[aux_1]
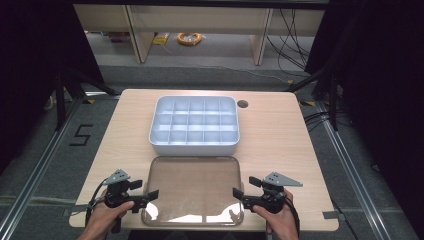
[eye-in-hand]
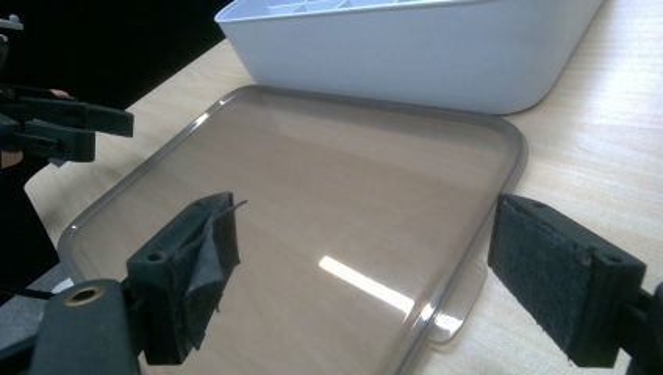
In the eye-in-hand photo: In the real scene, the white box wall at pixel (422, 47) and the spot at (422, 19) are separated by 0.7 in, point to point.
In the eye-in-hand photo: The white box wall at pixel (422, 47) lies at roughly 8.4 in from the camera.
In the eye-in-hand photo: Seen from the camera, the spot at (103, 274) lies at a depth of 9.7 in.
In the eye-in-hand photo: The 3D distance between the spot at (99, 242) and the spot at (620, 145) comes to 14.2 in.
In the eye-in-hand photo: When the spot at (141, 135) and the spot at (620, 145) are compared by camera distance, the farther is the spot at (141, 135).
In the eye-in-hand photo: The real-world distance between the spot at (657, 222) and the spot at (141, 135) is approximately 17.2 in.
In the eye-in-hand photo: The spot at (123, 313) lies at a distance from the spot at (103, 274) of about 9.2 in.
